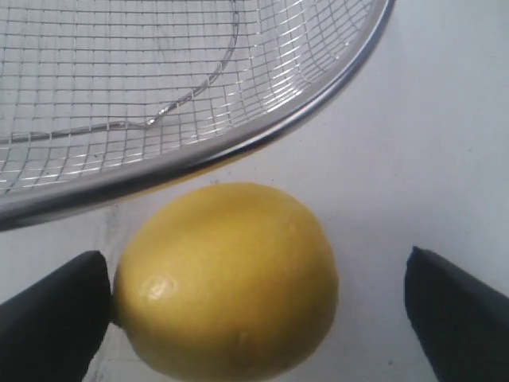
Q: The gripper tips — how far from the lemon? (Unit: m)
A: 0.028 m
